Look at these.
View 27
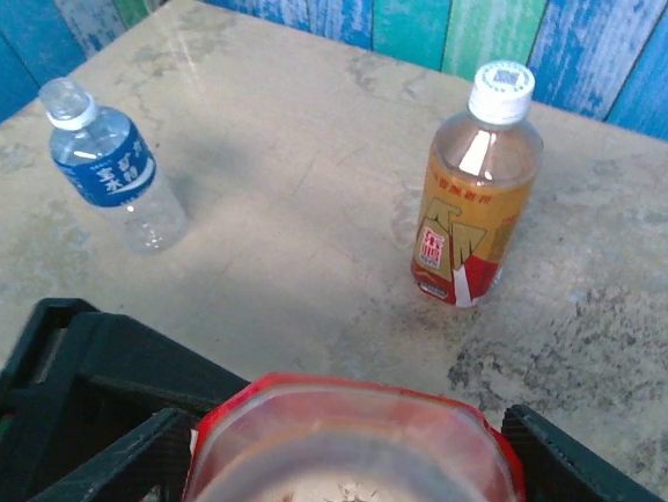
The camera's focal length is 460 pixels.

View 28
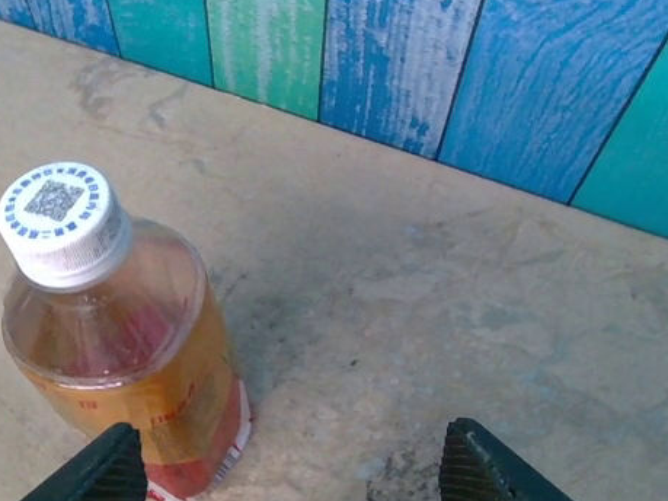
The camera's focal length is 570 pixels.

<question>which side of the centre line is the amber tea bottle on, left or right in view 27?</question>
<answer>Right.</answer>
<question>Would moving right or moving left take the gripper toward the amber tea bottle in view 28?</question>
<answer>Left.</answer>
